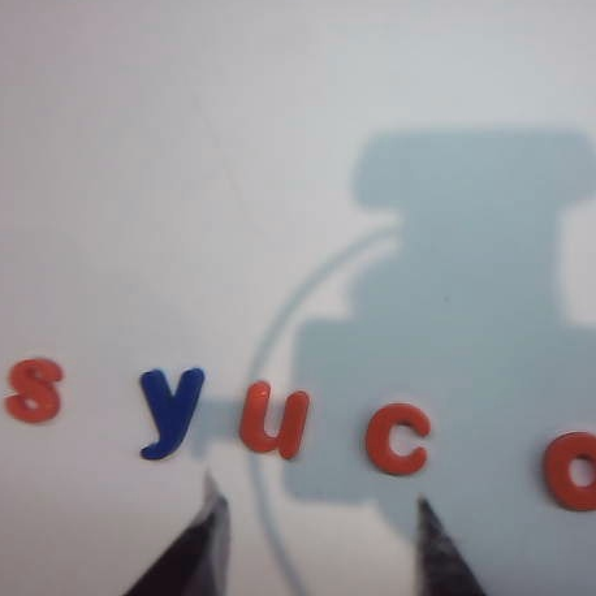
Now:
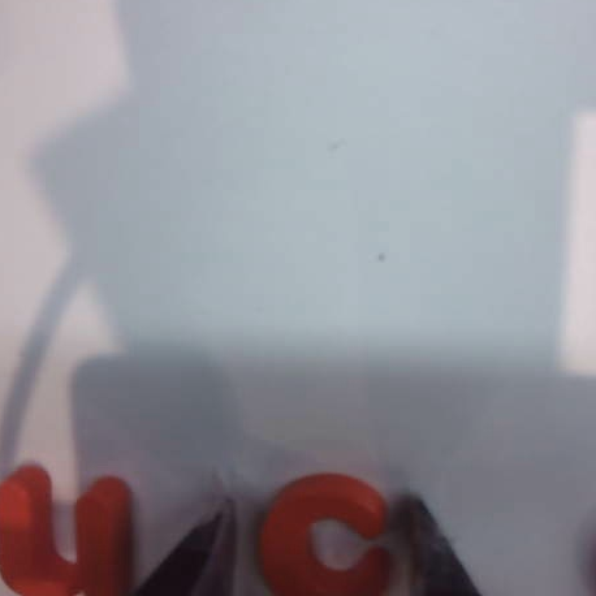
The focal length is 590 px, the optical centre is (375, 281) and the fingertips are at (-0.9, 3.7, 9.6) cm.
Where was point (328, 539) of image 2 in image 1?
[398, 437]
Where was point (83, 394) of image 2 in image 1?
[302, 342]
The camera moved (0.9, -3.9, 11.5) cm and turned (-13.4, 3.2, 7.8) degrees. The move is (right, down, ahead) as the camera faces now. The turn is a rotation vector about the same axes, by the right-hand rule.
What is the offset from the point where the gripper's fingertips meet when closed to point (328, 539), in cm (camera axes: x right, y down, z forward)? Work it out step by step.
Match in image 1: (398, 437)
Lens distortion: small
With the camera's turn undone = (398, 437) rotated by (13.4, -3.2, -7.8) degrees = (376, 294)
Parallax in y = 294 − 539 = -245 px
Pixels from centre = 294 − 281 = 13 px
Depth = (focal length × move down − pixels from centre × move ahead) ÷ parallax = (590 × (-3.9) − 13 × 11.5) ÷ (-245) = (-2301 − 149.5) ÷ (-245) = -2450.5 ÷ (-245) = 10.0 cm
Right of the camera = (x − centre x) × depth ÷ focal length = (328 − 375) × 10.0 ÷ 590 = -0.8 cm
Down from the camera = (y − centre y) × depth ÷ focal length = (539 − 281) × 10.0 ÷ 590 = 4.4 cm
Offset = (right, down, depth) − fingertips = (-0.8, 4.4, 10.0) − (-0.9, 3.7, 9.6) = (0.1, 0.7, 0.4) cm
Between the fingers? yes
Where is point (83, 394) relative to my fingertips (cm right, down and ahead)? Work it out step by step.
Match in image 1: (302, 342)
Lens distortion: small
With the camera's turn undone = (302, 342) rotated by (13.4, -3.2, -7.8) degrees = (268, 215)
Parallax in x = 268 − 83 = 185 px
Pixels from centre = 268 − 375 = -107 px
Depth = (focal length × move right − pixels from centre × move ahead) ÷ parallax = (590 × 0.9 − (-107) × 11.5) ÷ 185 = (531 − (-1230.5)) ÷ 185 = 1761.5 ÷ 185 = 9.5 cm
Right of the camera = (x − centre x) × depth ÷ focal length = (83 − 375) × 9.5 ÷ 590 = -4.7 cm
Down from the camera = (y − centre y) × depth ÷ focal length = (394 − 281) × 9.5 ÷ 590 = 1.8 cm
Offset = (right, down, depth) − fingertips = (-4.7, 1.8, 9.5) − (-0.9, 3.7, 9.6) = (-3.8, -1.9, -0.1) cm
Between the fingers? maybe
